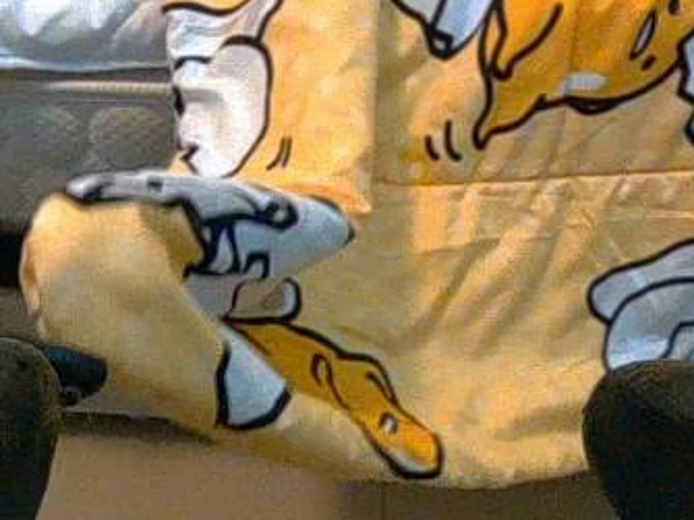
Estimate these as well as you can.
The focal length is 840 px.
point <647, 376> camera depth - 10cm
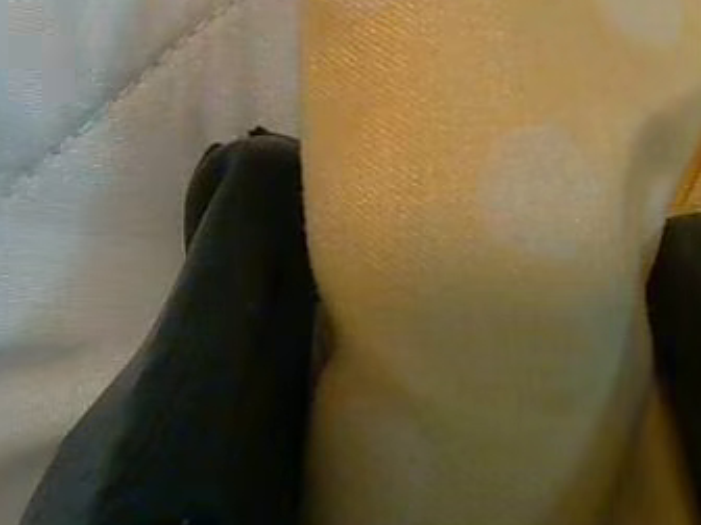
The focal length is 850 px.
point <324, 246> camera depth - 7cm
